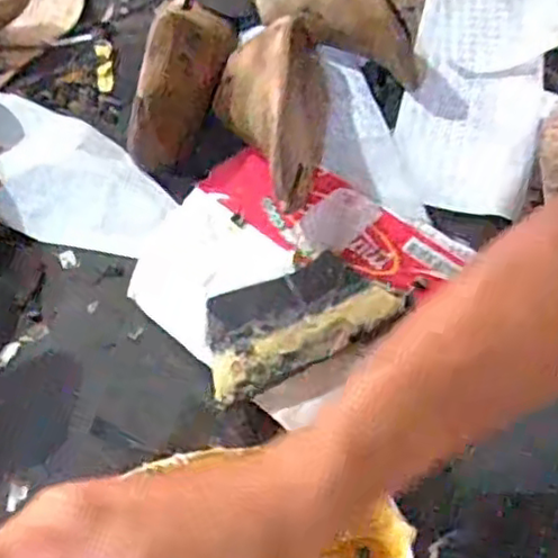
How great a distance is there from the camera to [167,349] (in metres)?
0.562

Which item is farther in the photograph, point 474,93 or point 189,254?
point 474,93

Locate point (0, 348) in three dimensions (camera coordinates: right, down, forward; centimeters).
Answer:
(-21.4, 5.3, 55.2)

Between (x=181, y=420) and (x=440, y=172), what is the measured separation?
31.3cm

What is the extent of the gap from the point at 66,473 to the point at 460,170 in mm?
412

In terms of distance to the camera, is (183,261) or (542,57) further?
(542,57)

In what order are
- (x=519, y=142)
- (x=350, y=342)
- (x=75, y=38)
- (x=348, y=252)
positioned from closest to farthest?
(x=350, y=342) < (x=348, y=252) < (x=519, y=142) < (x=75, y=38)

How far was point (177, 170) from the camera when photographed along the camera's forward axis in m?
0.632

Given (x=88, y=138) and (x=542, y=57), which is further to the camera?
(x=542, y=57)

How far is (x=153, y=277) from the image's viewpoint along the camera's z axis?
590 millimetres

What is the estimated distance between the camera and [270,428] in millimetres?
529

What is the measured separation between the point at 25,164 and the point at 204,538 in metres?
0.478

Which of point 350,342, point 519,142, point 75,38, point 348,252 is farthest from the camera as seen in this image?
point 75,38

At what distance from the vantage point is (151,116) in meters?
0.618

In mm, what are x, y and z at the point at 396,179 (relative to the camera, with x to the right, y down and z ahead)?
(100, -85, 645)

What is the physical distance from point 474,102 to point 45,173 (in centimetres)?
39.7

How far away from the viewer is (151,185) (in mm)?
637

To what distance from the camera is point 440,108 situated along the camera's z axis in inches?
27.66

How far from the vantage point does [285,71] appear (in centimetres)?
62.5

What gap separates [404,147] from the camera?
0.677 m

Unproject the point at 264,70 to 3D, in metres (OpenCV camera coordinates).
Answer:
(-0.013, -0.179, 0.636)

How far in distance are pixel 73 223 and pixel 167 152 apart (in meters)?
0.100

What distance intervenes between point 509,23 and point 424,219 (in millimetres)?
263
